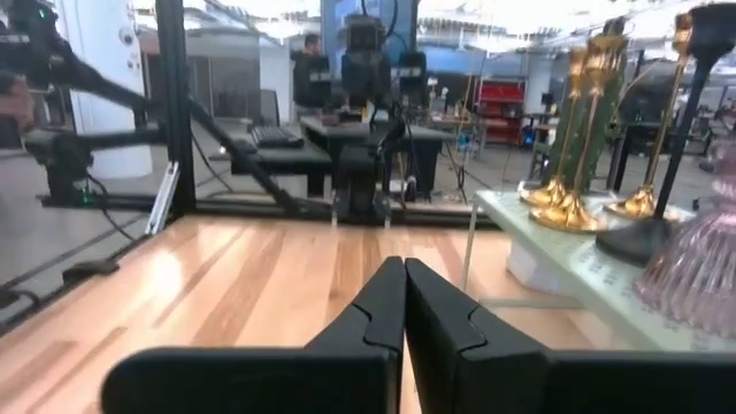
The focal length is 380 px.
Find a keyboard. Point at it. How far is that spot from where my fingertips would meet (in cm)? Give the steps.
Where the fingertips would meet: pixel (405, 274), depth ≈ 10.9 cm
Keyboard: pixel (274, 137), depth ≈ 127.0 cm
Ahead = object depth - fingertip depth = 127.0 - 10.9 = 116.1 cm
Right of the fingertips ≈ -32.9 cm
Down from the fingertips ≈ -26.5 cm
Straight-line distance = √(ahead² + right² + down²) = √(116.1² + (-32.9)² + (-26.5)²) = 123.5 cm
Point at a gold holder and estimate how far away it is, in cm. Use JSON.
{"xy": [635, 208], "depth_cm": 37.6}
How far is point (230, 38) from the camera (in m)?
4.141
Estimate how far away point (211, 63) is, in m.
4.181
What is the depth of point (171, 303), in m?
0.448
